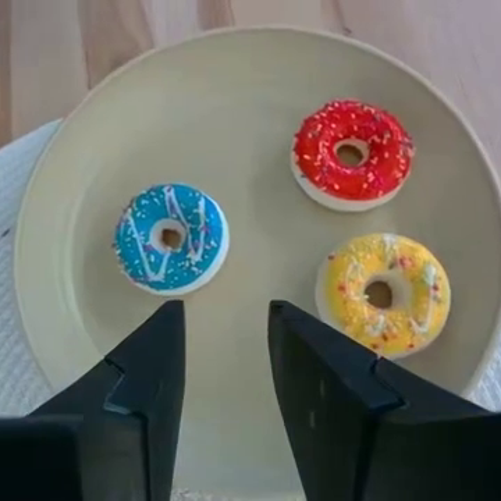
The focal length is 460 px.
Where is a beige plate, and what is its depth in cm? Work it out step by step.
Pixel: (473, 181)
Edge pixels: (50, 383), (465, 124)
Span in the image = sqrt((465 - 50)^2 + (383 - 124)^2) = 489 px
Actual span ≈ 19.6 cm
Depth = focal length * actual span / span in the image = 460 * 19.6 / 489 = 18.4 cm
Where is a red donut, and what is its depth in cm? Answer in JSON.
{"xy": [352, 153], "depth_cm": 19.8}
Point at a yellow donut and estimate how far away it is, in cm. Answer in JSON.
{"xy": [383, 294], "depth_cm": 17.9}
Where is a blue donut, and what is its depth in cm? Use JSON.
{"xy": [171, 238], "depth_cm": 19.4}
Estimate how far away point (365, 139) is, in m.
0.194
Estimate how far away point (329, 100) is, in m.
0.209
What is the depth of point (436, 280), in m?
0.168
